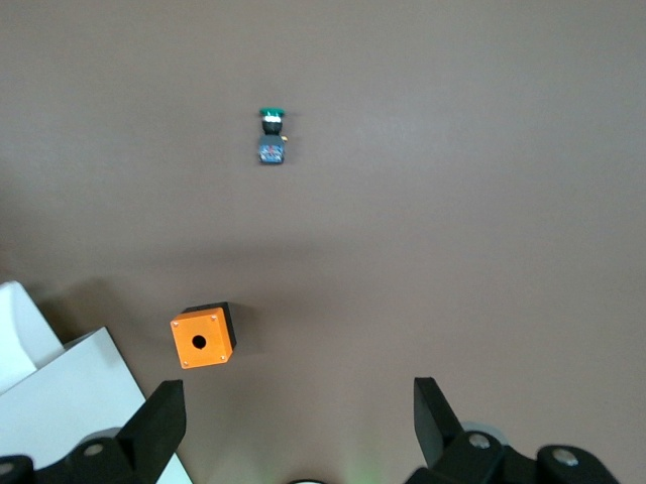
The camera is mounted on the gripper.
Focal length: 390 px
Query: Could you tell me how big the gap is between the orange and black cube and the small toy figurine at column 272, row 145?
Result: 0.227 meters
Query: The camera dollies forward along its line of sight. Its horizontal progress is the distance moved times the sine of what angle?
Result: 9°
